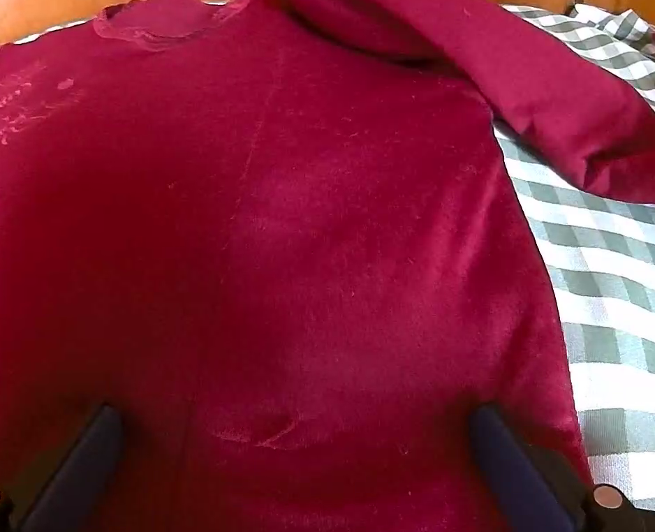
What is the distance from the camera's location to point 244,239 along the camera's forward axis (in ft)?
0.45

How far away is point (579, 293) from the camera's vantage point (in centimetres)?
12.8

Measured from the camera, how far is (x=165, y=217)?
5.70 inches

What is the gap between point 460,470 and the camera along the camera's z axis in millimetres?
92

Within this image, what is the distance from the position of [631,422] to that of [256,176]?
15.1cm

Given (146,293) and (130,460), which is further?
(146,293)

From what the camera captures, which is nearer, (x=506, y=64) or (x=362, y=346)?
(x=362, y=346)

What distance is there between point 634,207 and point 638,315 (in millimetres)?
70

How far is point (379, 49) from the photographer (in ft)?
0.68

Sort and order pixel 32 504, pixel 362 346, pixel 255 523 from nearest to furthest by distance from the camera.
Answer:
pixel 32 504, pixel 255 523, pixel 362 346

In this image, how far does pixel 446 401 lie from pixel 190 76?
19.8cm

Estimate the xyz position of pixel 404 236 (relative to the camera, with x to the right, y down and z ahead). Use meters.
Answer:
(0.025, -0.010, 0.136)

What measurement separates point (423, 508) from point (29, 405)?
11.2cm

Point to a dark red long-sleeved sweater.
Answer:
[230,256]

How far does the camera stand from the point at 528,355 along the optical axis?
0.11 meters

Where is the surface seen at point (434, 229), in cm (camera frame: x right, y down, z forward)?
(3.5, -1.2, 13.7)

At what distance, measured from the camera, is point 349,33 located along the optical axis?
0.21 meters

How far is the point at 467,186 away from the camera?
15.0 centimetres
